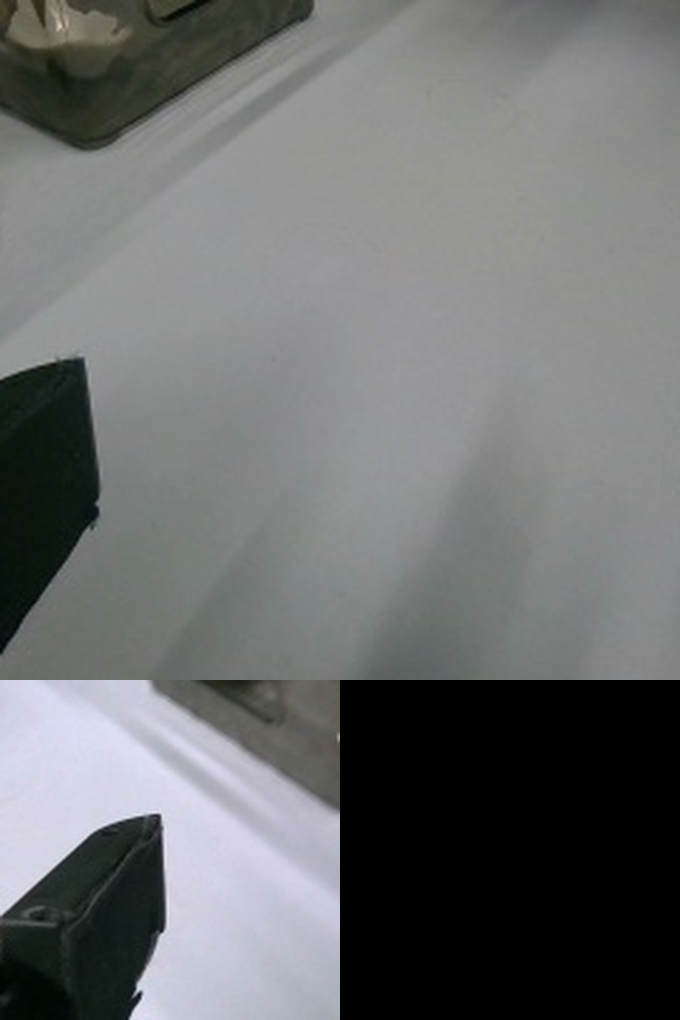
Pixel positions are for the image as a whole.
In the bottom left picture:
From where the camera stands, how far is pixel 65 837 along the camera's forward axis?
0.251 m

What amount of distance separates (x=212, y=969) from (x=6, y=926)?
13.1 cm

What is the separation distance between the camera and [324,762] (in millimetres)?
209

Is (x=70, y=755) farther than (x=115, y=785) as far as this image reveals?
Yes

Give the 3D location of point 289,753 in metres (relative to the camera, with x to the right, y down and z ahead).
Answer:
(0.051, -0.041, 0.225)

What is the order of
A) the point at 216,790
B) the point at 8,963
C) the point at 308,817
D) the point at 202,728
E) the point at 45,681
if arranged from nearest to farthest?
the point at 8,963 → the point at 308,817 → the point at 216,790 → the point at 202,728 → the point at 45,681

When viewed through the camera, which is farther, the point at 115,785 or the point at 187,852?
the point at 115,785

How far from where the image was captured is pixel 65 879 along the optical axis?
0.078 m

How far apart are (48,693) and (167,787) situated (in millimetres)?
116

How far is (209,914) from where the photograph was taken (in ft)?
0.676

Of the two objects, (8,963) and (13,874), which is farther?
(13,874)

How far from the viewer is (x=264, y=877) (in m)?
0.209

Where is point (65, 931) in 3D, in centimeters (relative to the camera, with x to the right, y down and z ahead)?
(-1.1, 0.9, 6.8)

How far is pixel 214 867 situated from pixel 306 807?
4.7 cm

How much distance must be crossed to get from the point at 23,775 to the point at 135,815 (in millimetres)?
68

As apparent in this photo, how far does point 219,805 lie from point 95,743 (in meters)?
0.084

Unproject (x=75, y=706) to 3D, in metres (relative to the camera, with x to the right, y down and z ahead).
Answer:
(-0.050, -0.080, 0.312)

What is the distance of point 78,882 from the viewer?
7.7 cm

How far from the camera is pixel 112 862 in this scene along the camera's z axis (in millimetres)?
82

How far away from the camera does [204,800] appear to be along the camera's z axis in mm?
243

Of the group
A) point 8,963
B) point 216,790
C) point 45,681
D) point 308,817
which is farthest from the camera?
point 45,681

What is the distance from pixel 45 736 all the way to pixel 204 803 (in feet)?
0.348

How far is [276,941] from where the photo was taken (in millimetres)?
191
